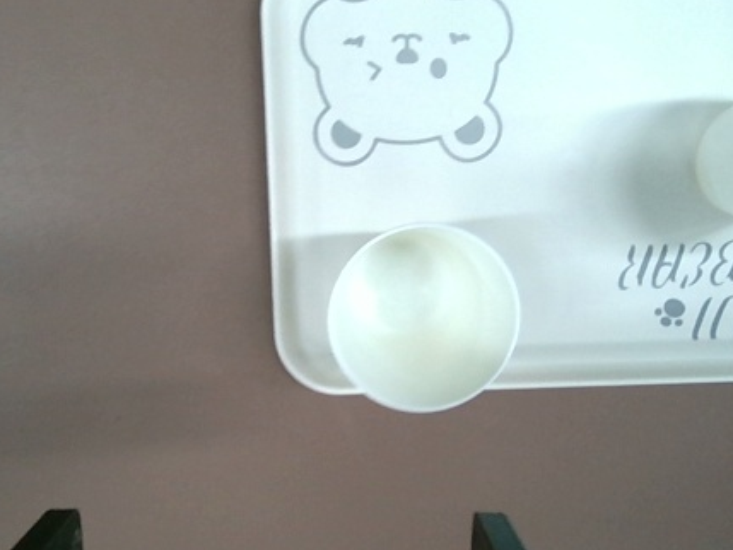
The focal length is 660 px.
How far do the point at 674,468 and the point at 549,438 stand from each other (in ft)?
0.239

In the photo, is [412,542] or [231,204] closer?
[231,204]

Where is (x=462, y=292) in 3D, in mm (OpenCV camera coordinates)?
(49, 10, 350)

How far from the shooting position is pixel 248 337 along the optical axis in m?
0.348

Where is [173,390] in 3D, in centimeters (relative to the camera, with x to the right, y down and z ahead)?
(-10.5, 6.2, 34.9)

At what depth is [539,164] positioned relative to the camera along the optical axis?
344 mm

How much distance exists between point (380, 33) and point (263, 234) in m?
0.115

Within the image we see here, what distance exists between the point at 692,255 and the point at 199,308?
0.851 feet

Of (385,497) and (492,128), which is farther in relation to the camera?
(385,497)

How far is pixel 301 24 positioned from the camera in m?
0.326

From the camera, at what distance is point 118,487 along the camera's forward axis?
13.98 inches

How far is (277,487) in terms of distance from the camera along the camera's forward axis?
0.361m

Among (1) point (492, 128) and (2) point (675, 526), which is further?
(2) point (675, 526)

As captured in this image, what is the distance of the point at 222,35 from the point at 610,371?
0.870 feet

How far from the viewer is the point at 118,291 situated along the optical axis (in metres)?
0.340

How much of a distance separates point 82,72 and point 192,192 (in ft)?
0.262

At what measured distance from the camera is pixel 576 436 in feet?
1.207

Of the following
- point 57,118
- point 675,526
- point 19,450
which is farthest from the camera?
point 675,526

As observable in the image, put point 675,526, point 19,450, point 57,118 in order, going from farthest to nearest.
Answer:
point 675,526 → point 19,450 → point 57,118

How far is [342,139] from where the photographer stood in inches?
13.20

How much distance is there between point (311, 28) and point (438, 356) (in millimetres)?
175

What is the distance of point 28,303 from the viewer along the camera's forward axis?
0.338 m

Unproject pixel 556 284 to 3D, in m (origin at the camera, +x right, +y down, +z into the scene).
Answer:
(0.098, 0.005, 0.354)
